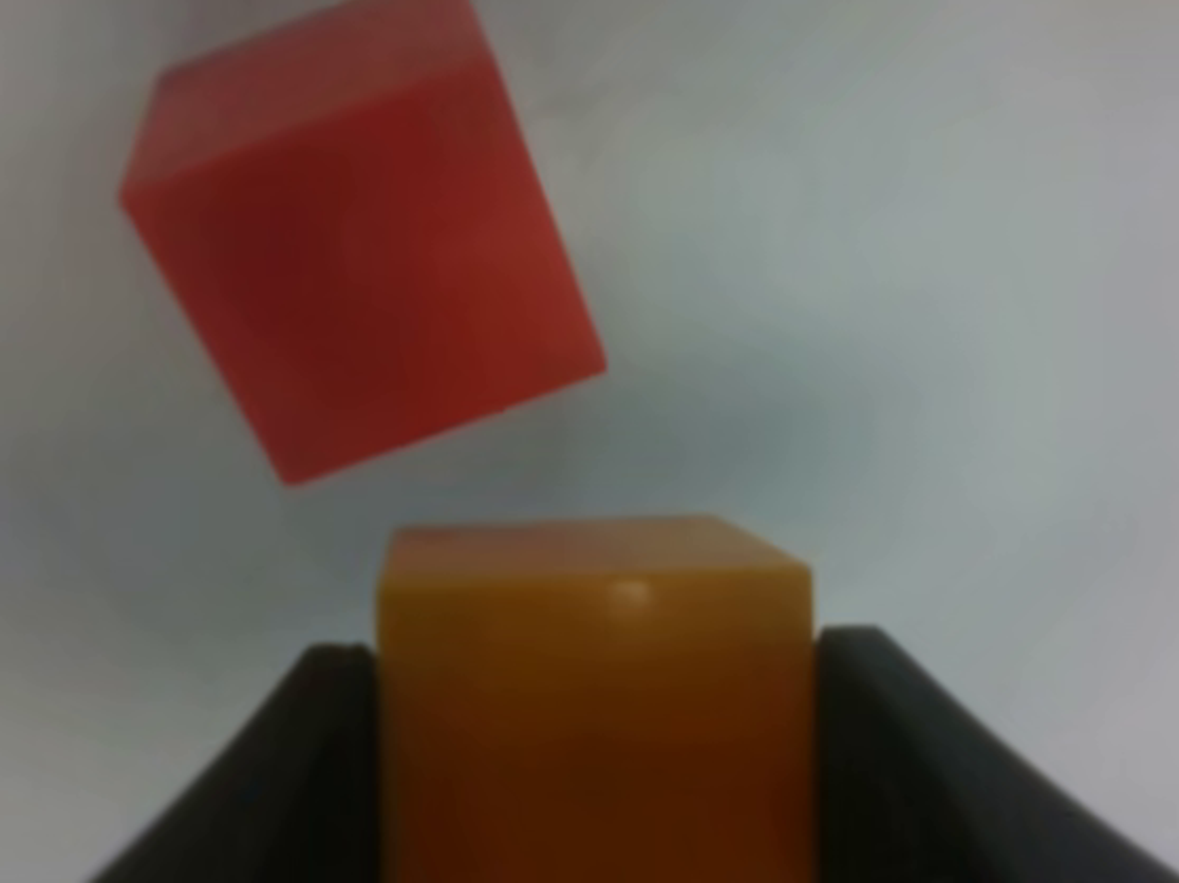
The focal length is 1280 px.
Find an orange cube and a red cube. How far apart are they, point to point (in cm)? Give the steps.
Orange cube: pixel (588, 681), depth ≈ 11.7 cm
Red cube: pixel (360, 248), depth ≈ 13.4 cm
Difference across the image ≈ 4.7 cm
Depth difference = 13.4 − 11.7 = 1.7 cm
Total distance = √(difference across the image² + depth difference²) = √(4.7² + 1.7²) = 5.0 cm
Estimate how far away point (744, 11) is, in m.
0.170
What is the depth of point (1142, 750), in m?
0.094
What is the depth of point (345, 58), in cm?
14.0
